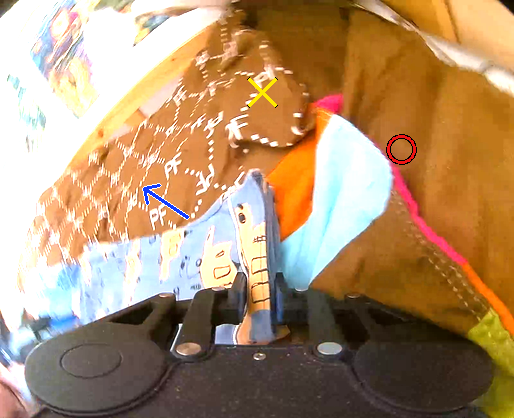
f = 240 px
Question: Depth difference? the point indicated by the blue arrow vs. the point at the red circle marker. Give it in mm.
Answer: About 252 millimeters

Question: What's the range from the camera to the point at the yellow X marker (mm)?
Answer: About 208 millimeters

